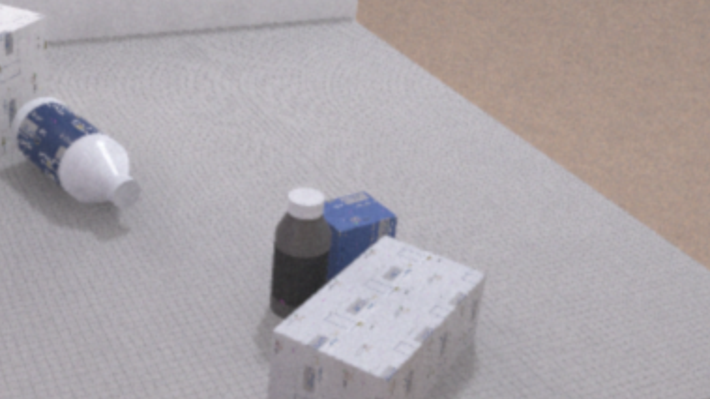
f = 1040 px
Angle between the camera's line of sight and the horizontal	29 degrees
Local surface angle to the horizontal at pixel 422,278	0 degrees
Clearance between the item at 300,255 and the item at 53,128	0.176 m
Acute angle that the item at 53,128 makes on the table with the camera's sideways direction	48 degrees
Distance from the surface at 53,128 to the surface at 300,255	0.328 m
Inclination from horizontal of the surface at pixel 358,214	1 degree
